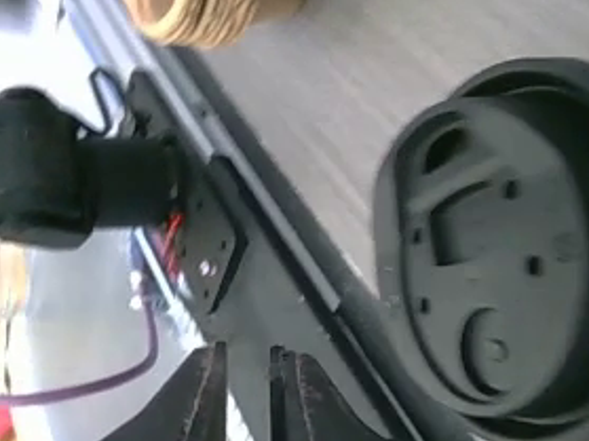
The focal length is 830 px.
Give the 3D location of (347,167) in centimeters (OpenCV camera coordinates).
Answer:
(2.5, -2.5, 40.8)

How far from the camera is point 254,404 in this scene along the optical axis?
48.4cm

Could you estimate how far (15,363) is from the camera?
0.998 metres

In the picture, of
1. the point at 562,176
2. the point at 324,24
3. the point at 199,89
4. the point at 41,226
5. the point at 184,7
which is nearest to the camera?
the point at 562,176

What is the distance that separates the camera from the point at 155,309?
23.95 inches

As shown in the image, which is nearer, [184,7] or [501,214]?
[501,214]

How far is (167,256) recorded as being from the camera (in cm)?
57.3

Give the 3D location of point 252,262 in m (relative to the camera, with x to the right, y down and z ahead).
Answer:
(-0.025, 0.025, 0.488)

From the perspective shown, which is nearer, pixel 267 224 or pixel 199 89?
pixel 267 224

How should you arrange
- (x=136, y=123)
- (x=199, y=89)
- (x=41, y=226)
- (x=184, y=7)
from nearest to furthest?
(x=184, y=7) < (x=41, y=226) < (x=199, y=89) < (x=136, y=123)

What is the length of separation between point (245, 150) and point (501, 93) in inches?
12.76

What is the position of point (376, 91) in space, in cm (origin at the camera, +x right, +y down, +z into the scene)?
(3.8, -5.9, 38.7)

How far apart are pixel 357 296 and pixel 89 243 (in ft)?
1.300

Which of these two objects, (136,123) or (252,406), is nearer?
(252,406)

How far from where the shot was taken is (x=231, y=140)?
0.519 metres

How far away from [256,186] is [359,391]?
150 mm

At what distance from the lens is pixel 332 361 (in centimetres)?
41.9

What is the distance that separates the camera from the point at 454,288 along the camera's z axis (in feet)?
0.626

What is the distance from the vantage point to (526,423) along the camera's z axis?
0.187 metres

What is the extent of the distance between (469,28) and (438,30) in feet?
0.061

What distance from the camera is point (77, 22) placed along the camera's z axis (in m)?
0.746

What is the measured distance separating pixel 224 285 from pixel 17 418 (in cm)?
60.9

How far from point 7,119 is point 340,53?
20.0 centimetres
